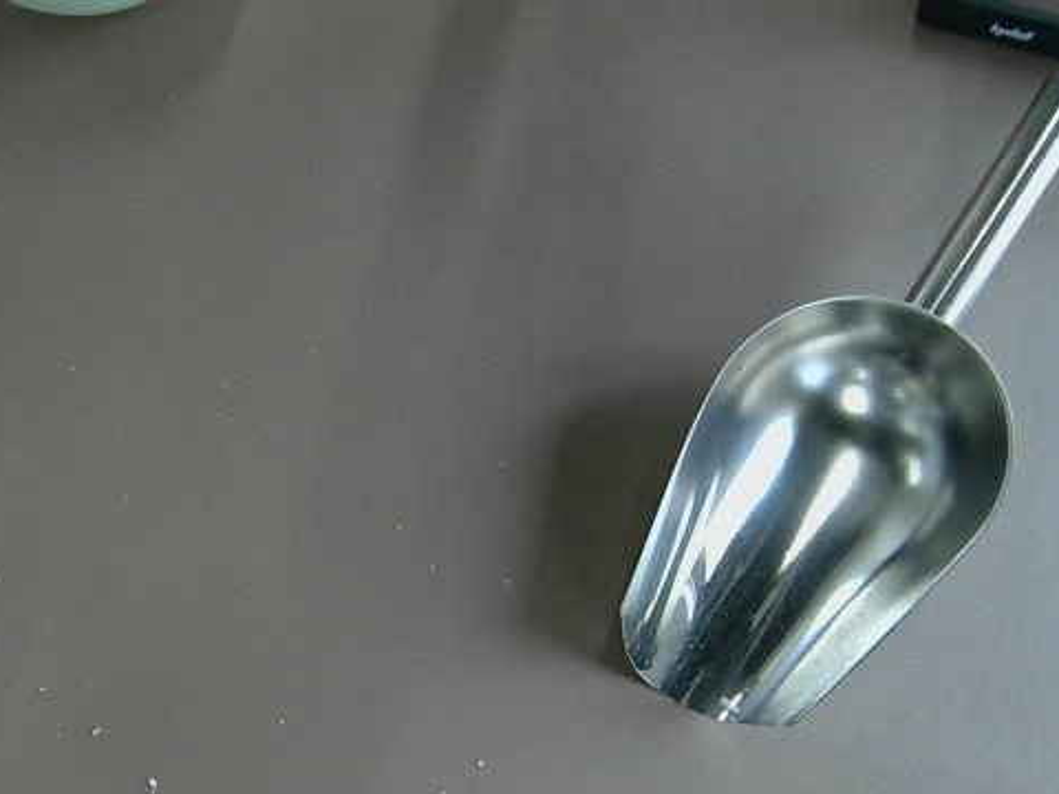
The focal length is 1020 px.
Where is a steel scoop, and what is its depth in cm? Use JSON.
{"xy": [843, 462], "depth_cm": 34.8}
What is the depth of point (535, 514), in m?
0.368
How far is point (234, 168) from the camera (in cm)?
38.7
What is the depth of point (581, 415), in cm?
37.3
